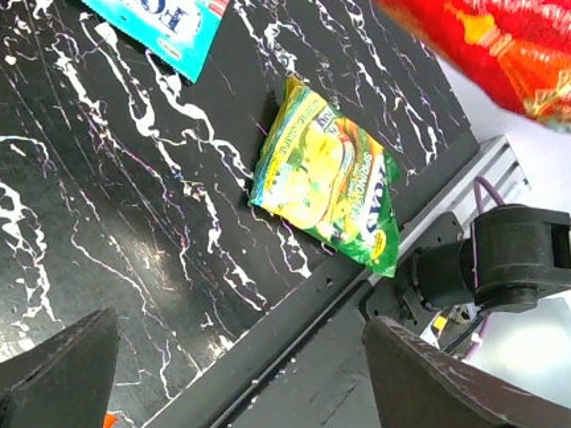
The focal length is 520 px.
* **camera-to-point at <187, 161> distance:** 0.41 meters
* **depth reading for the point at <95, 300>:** 0.33 meters
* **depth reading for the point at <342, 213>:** 0.47 meters
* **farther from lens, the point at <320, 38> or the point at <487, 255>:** the point at <320, 38>
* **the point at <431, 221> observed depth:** 0.59 meters
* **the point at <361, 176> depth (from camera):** 0.49 meters
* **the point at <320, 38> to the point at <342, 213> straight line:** 0.20 meters
